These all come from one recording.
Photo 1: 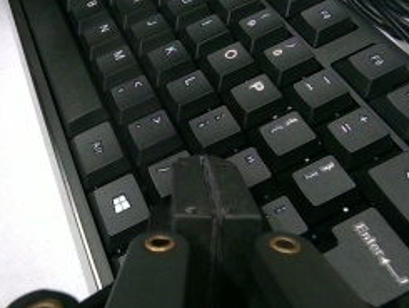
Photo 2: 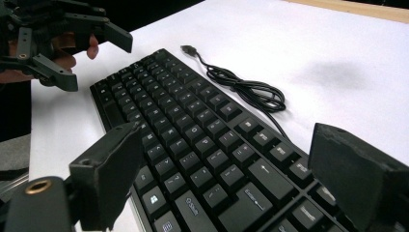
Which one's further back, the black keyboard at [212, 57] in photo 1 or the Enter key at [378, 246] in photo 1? the black keyboard
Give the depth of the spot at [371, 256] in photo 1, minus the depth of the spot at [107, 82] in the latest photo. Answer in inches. -8.1 inches
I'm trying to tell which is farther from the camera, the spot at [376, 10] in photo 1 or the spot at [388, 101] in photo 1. the spot at [376, 10] in photo 1
